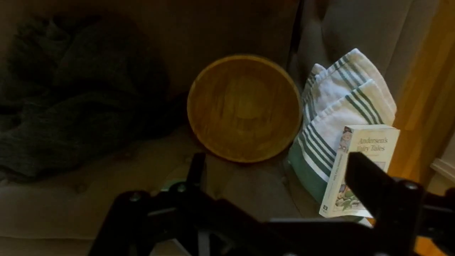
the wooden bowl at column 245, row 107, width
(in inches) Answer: around 10.7 inches
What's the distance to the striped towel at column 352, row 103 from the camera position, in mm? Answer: around 498 millimetres
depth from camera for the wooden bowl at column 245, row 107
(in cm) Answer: around 74.3 centimetres
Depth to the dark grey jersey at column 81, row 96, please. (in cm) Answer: around 51.6 centimetres
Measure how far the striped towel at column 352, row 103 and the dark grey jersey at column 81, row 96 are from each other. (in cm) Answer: around 52.7 centimetres
